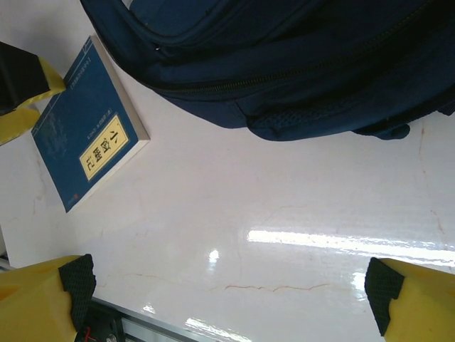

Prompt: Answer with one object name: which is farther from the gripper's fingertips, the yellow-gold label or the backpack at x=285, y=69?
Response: yellow-gold label

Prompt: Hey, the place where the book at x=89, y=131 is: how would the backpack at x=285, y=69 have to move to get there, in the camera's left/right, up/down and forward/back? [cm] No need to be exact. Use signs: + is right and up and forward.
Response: [-19, -1, 17]

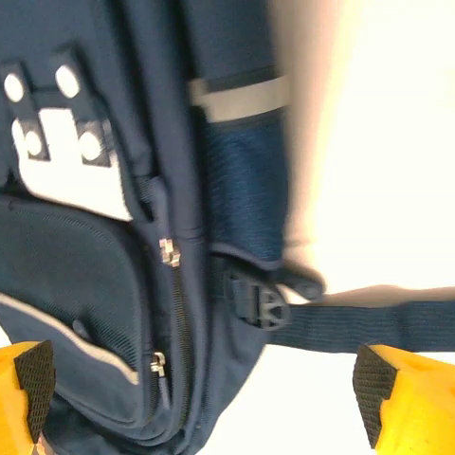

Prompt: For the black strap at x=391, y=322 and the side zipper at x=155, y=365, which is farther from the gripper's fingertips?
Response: side zipper

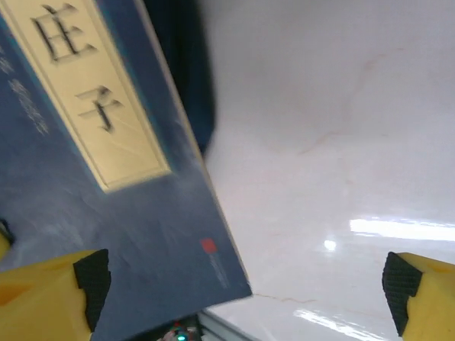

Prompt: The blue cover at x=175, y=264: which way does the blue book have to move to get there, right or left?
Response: right

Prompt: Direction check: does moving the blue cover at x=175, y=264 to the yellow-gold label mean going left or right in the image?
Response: left

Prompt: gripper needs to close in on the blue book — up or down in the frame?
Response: up

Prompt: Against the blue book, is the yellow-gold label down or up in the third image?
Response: up

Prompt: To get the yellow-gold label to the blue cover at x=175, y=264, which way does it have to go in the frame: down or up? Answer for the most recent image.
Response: down

